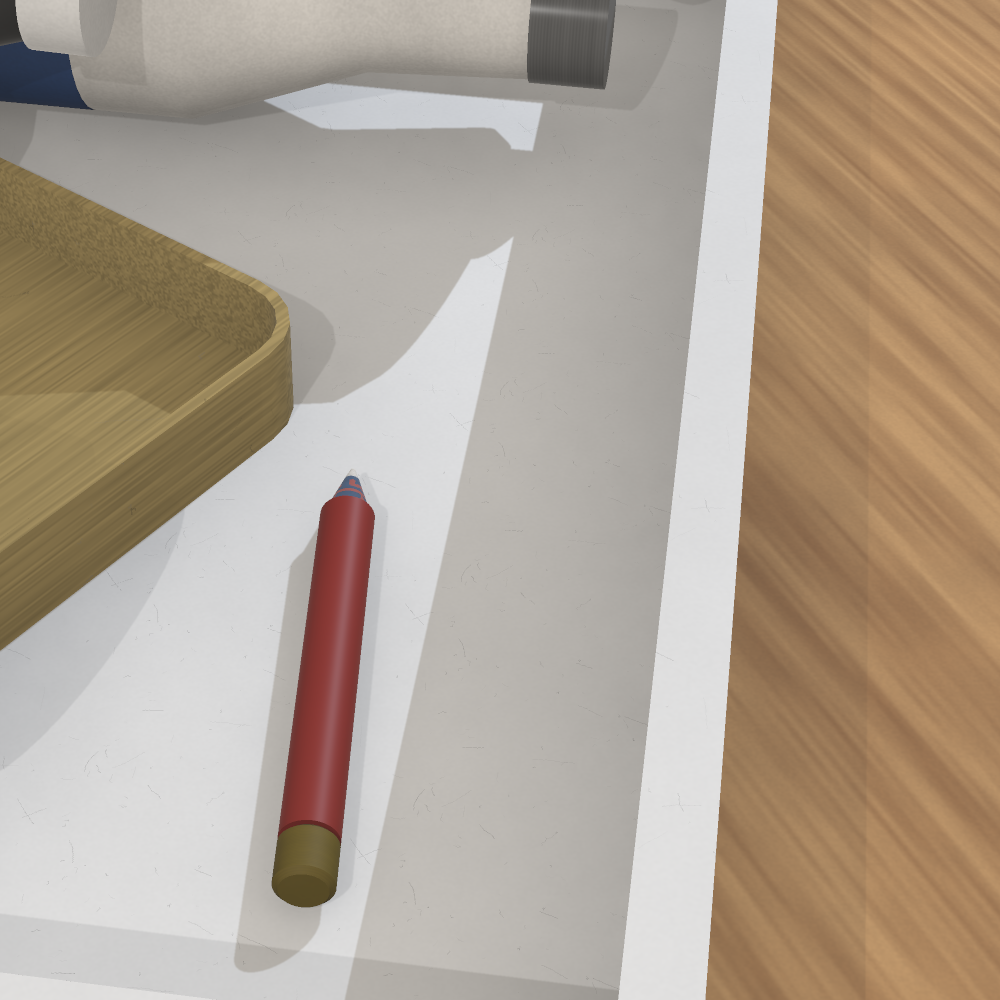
How far apart, point to point, are the pen at (325, 702) and the spot at (744, 959) (cm)? Return JSON.
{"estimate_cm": 7.9}
the depth at the spot at (639, 447) (cm)? Return JSON.
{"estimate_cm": 42.8}
If you stretched a string from the spot at (212, 653) straight to the spot at (639, 447), how long would it be (cm)? Return JSON.
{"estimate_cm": 9.7}
Find the distance between the pen at (325, 702) and the camera. (Unit: cm) Return JSON.
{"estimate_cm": 36.1}
Which sits closer to the camera, the spot at (418, 181) or the spot at (212, 653), in this frame? Return JSON.
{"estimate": "spot at (212, 653)"}
closer one? the spot at (9, 46) / the spot at (501, 761)
Return JSON.
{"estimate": "spot at (501, 761)"}
what is distance of the spot at (881, 841) to the camera
(Unit: cm) Return JSON.
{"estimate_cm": 35.9}
